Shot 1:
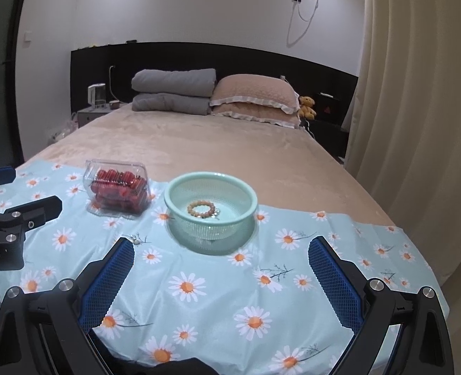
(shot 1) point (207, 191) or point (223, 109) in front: point (207, 191)
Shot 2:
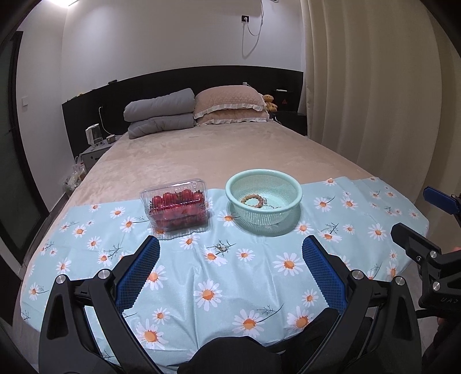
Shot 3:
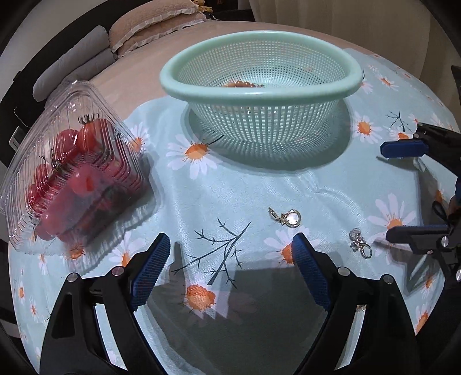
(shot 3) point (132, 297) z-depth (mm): 58
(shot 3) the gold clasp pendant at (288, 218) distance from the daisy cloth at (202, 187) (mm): 77
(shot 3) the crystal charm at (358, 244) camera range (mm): 107
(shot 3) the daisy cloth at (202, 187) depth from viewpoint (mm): 154
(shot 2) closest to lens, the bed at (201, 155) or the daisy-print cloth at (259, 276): daisy-print cloth
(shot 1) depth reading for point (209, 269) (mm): 395
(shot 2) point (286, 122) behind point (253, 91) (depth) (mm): 301
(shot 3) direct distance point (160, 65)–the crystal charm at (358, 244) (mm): 520
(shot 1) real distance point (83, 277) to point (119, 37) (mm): 2389
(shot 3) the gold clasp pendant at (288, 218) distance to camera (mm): 131
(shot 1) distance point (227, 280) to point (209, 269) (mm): 42
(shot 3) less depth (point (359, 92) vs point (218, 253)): point (218, 253)
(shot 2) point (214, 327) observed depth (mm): 243
